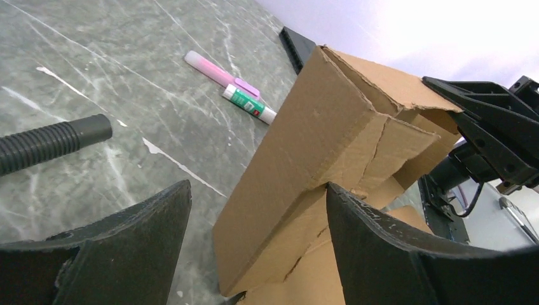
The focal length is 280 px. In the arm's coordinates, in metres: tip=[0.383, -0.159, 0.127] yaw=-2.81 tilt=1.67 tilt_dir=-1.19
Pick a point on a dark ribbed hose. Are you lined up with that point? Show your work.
Dark ribbed hose: at (30, 147)
Going straight down, the gripper lands at: (189, 264)
Error right in the picture ≈ -0.133 m
Error up in the picture ≈ 0.044 m
Picture right, in the arm's axes = (cos(yaw), sin(yaw)) = (cos(-2.81), sin(-2.81)) = (-0.946, -0.326)
Picture up, in the arm's axes = (-sin(yaw), cos(yaw)) = (0.326, -0.946)
Move = error right × picture right + error up × picture up = -0.133 × (-0.946, -0.326) + 0.044 × (0.326, -0.946) = (0.140, 0.002) m
New position = tip + move = (0.383, -0.159) + (0.140, 0.002) = (0.523, -0.157) m
Distance to move = √(0.140² + 0.002²) = 0.140 m
Lined up (within 0.02 m)? 0.140 ≥ 0.02, so no
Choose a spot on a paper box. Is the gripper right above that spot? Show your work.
Paper box: at (361, 133)
Going straight down, the gripper lands at: (189, 264)
Error right in the picture ≈ 0.027 m
Error up in the picture ≈ 0.004 m
Picture right, in the arm's axes = (cos(yaw), sin(yaw)) = (cos(-2.81), sin(-2.81)) = (-0.946, -0.326)
Picture up, in the arm's axes = (-sin(yaw), cos(yaw)) = (0.326, -0.946)
Move = error right × picture right + error up × picture up = 0.027 × (-0.946, -0.326) + 0.004 × (0.326, -0.946) = (-0.024, -0.013) m
New position = tip + move = (0.383, -0.159) + (-0.024, -0.013) = (0.359, -0.172) m
Distance to move = √((-0.024)² + (-0.013)²) = 0.027 m
Lined up (within 0.02 m)? 0.027 ≥ 0.02, so no
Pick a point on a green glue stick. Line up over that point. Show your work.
Green glue stick: at (232, 94)
Going straight down, the gripper lands at: (189, 264)
Error right in the picture ≈ 0.005 m
Error up in the picture ≈ 0.230 m
Picture right, in the arm's axes = (cos(yaw), sin(yaw)) = (cos(-2.81), sin(-2.81)) = (-0.946, -0.326)
Picture up, in the arm's axes = (-sin(yaw), cos(yaw)) = (0.326, -0.946)
Move = error right × picture right + error up × picture up = 0.005 × (-0.946, -0.326) + 0.230 × (0.326, -0.946) = (0.070, -0.219) m
New position = tip + move = (0.383, -0.159) + (0.070, -0.219) = (0.453, -0.378) m
Distance to move = √(0.070² + (-0.219)²) = 0.230 m
Lined up to begin with (within 0.02 m)? 0.230 ≥ 0.02, so no
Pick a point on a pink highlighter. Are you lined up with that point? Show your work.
Pink highlighter: at (201, 63)
Going straight down, the gripper lands at: (189, 264)
Error right in the picture ≈ -0.048 m (as if seen from straight overhead; perspective puts the point's pixel right of the landing spot)
Error up in the picture ≈ 0.267 m
Picture right, in the arm's axes = (cos(yaw), sin(yaw)) = (cos(-2.81), sin(-2.81)) = (-0.946, -0.326)
Picture up, in the arm's axes = (-sin(yaw), cos(yaw)) = (0.326, -0.946)
Move = error right × picture right + error up × picture up = -0.048 × (-0.946, -0.326) + 0.267 × (0.326, -0.946) = (0.132, -0.237) m
New position = tip + move = (0.383, -0.159) + (0.132, -0.237) = (0.515, -0.396) m
Distance to move = √(0.132² + (-0.237)²) = 0.271 m
Lined up (within 0.02 m)? 0.271 ≥ 0.02, so no
